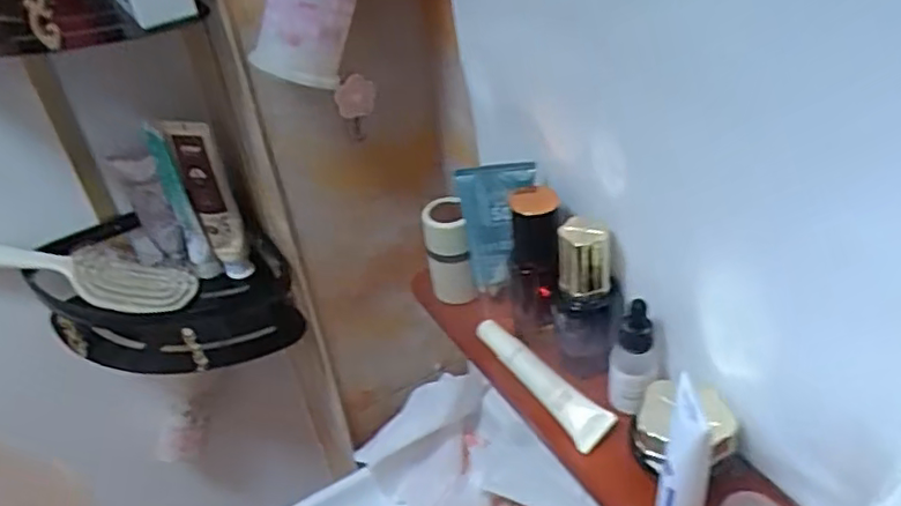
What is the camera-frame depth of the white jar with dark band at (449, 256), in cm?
52.7
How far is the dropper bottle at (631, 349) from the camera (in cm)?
42.0
